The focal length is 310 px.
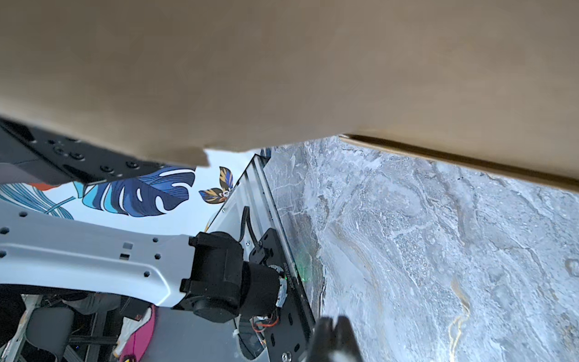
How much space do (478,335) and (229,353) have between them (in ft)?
1.27

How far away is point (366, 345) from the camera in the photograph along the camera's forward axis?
328mm

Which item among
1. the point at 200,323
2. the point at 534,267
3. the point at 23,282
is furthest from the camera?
the point at 200,323

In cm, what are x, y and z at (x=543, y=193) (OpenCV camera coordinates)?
(21.6, 1.0, 23.1)

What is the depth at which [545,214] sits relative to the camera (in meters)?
0.23

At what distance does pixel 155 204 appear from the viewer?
0.69 metres

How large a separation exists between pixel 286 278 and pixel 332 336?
38.1cm

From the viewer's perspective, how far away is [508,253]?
24.2cm

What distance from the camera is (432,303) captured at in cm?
28.4

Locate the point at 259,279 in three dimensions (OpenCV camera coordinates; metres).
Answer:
(-0.036, 0.119, 0.428)

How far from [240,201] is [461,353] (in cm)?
50.0

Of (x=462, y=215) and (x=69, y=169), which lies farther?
(x=462, y=215)

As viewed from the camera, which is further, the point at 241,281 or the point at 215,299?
the point at 241,281

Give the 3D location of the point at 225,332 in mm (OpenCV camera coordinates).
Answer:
(-99, 229, 546)

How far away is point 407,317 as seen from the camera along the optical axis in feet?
0.99

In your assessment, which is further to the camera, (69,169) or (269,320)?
(269,320)

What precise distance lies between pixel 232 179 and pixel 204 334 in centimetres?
28.6

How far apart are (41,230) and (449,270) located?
374 millimetres

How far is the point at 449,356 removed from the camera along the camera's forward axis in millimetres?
258

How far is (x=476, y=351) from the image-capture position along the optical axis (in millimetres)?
242

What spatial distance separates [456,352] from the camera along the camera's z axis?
10.03 inches

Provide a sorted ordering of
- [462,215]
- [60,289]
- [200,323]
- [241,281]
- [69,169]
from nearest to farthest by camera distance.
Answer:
[69,169], [462,215], [60,289], [241,281], [200,323]

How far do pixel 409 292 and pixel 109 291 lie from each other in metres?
0.30
